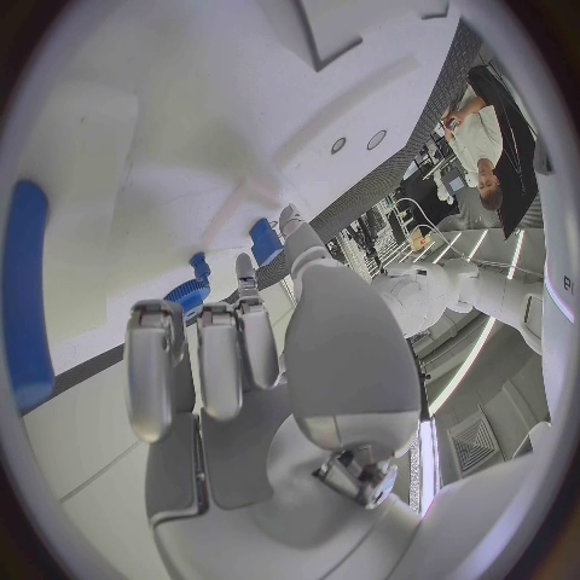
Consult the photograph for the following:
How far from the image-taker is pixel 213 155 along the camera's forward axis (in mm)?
61

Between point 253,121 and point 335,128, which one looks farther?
point 335,128

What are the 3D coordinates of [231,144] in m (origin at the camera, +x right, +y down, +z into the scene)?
(-0.025, -0.054, 0.062)

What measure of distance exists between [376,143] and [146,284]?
22.8 centimetres

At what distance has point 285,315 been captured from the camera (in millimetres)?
1432

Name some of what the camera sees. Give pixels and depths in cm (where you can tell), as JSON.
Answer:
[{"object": "gear", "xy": [184, 296], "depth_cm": 14.9}, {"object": "blue bar", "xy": [28, 291]}]

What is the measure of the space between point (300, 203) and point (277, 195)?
0.149 feet

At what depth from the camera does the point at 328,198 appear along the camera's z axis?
198 millimetres

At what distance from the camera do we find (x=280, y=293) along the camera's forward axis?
1.410 m

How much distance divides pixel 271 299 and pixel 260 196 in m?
1.260

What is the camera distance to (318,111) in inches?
2.67

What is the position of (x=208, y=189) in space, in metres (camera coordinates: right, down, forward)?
(-0.041, -0.044, 0.077)

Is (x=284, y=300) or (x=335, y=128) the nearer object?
(x=335, y=128)

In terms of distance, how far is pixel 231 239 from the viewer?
141 millimetres

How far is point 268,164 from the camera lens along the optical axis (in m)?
0.088

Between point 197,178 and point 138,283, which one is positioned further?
point 138,283

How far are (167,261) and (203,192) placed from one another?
2.20 inches

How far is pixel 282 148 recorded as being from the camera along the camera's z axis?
81mm
